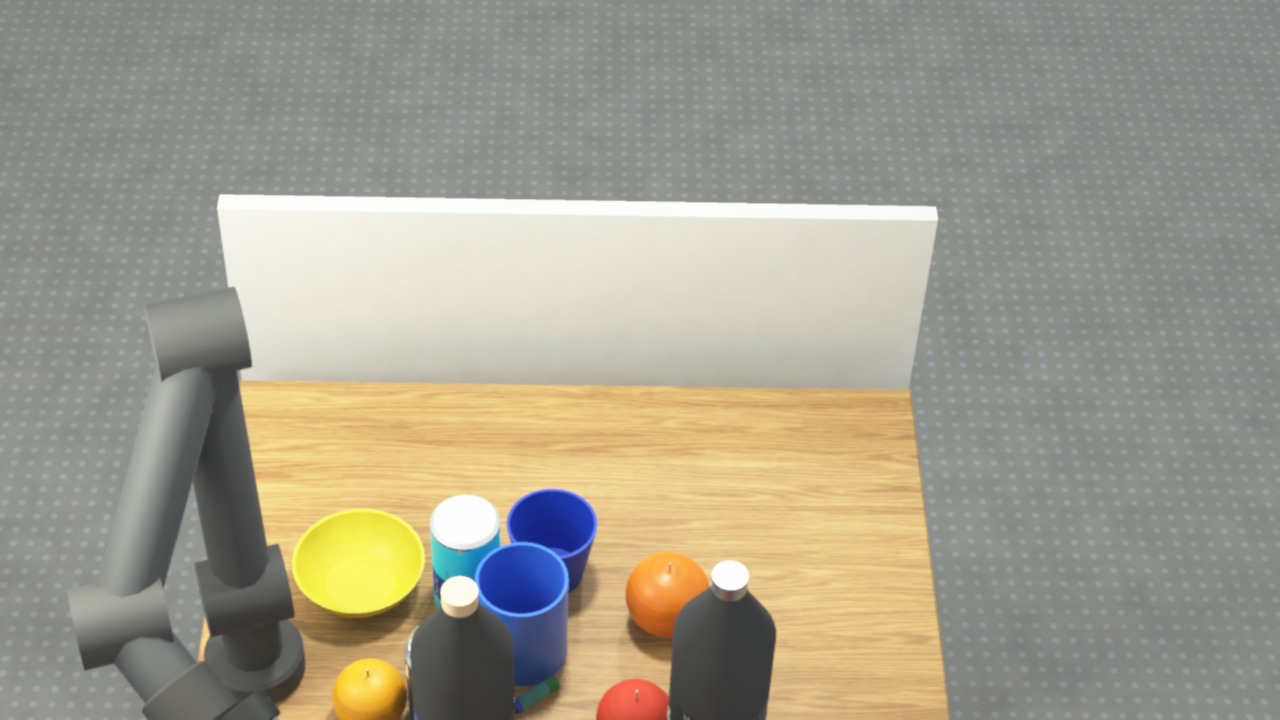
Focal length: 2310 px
Roughly how far is the bottle at pixel x=462, y=660 from the bowl at pixel x=358, y=562 in the actual scene?
1. 0.41m
2. 0.68m
Answer: 1
Roughly how far is the battery at pixel x=536, y=694 from the mug at pixel x=526, y=591 in the actual scene?
1. 0.11m
2. 0.22m
Answer: 1
Roughly how far is the surface at x=547, y=675 from the surface at x=373, y=593 in the actual scene?
1. 0.20m
2. 0.37m
Answer: 1
Roughly how far is the surface at x=448, y=629 from the surface at x=391, y=592 in the actual scene?
1. 0.38m
2. 0.24m
Answer: 1
Roughly how far is the surface at x=1076, y=563 from the surface at x=192, y=628 in the actual scene?
1. 1.32m
2. 2.22m
Answer: 1
